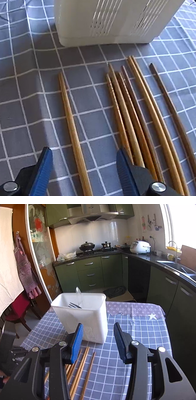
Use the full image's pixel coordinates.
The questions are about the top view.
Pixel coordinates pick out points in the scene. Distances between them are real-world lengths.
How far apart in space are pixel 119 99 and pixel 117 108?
0.012 m

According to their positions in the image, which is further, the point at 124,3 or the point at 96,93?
the point at 96,93

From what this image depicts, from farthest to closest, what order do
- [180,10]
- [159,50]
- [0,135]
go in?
[180,10] > [159,50] > [0,135]

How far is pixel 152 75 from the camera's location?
22.4 centimetres

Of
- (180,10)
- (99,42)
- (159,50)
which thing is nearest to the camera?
(99,42)

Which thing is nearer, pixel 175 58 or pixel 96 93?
pixel 96 93

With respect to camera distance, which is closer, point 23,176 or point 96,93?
point 23,176

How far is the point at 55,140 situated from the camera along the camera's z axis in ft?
0.527

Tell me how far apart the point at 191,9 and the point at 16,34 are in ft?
1.226

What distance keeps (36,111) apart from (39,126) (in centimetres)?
1.5

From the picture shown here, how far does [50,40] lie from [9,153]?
136mm

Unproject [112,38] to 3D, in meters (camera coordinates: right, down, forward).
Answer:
(0.018, -0.072, 0.215)

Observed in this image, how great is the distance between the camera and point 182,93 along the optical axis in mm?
226

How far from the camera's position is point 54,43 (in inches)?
8.16

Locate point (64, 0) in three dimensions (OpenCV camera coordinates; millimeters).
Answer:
(-29, -88, 146)

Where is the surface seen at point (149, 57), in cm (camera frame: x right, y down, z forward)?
(6.9, -5.4, 23.7)

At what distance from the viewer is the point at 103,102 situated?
190mm

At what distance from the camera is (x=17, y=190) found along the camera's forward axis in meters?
0.070

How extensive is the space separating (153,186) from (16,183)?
64mm

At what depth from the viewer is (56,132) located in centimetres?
16.5

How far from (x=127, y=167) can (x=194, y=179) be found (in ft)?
0.469

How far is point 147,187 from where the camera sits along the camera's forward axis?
78mm

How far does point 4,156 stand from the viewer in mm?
143
